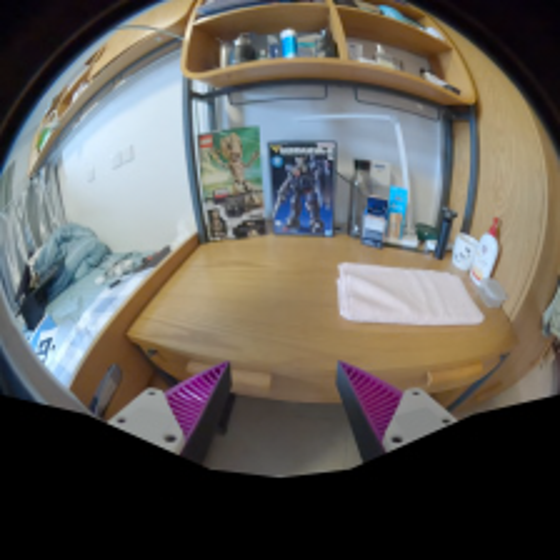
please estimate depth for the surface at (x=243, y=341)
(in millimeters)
around 368 millimeters
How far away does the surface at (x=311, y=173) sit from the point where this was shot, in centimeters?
around 56.8 centimeters
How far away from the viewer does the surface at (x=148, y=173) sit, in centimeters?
around 80.6 centimeters
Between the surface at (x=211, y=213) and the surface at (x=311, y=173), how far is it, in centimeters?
around 33.5 centimeters
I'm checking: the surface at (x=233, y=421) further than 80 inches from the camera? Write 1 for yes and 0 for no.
0
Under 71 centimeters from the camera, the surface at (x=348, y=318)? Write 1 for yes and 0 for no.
1
